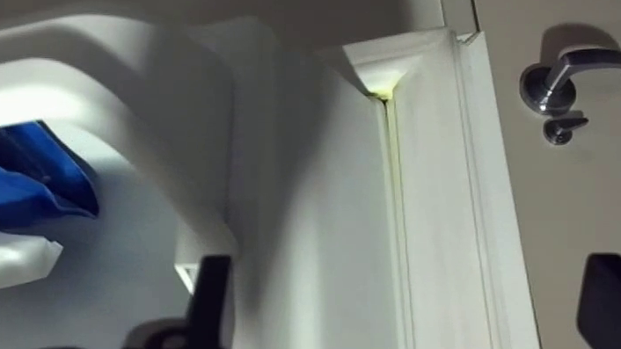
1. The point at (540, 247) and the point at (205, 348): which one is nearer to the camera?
The point at (205, 348).
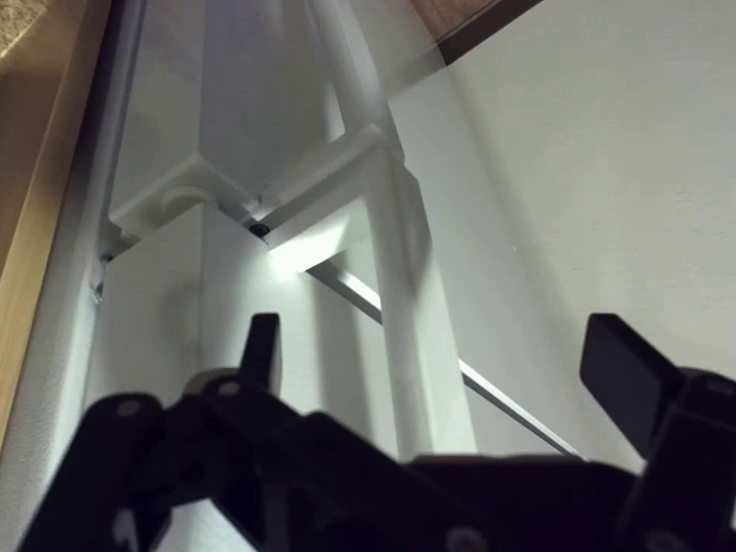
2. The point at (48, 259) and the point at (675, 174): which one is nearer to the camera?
The point at (48, 259).
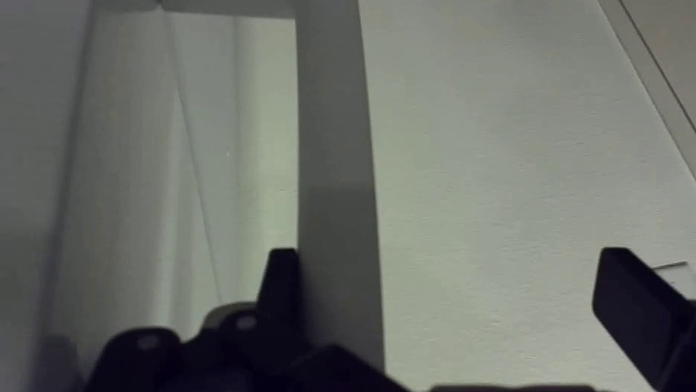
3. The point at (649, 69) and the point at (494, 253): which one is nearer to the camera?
The point at (494, 253).
